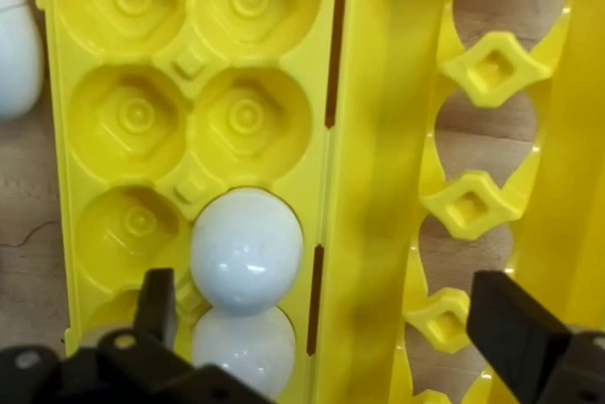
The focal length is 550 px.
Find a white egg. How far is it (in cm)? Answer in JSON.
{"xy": [245, 234], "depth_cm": 20.2}
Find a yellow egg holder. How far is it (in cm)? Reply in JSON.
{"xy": [189, 43], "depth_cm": 19.8}
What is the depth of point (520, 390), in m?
0.134
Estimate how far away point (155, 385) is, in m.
0.097
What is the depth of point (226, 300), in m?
0.204
